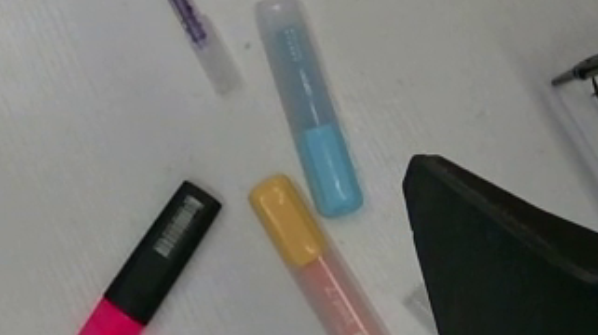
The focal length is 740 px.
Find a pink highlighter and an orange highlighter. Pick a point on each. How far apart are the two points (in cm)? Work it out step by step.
Pink highlighter: pixel (148, 276), depth: about 36.8 cm
Orange highlighter: pixel (326, 283), depth: about 35.9 cm
Offset in the image plane: about 8.8 cm
Depth offset = 36.8 - 35.9 = 0.9 cm
Straight-line distance = sqrt(offset in the image plane^2 + depth offset^2) = sqrt(8.8^2 + 0.9^2) = 8.8 cm
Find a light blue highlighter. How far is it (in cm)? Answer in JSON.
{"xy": [312, 103], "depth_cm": 37.8}
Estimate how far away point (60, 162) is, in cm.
39.8
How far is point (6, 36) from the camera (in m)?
0.41
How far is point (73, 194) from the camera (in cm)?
39.4
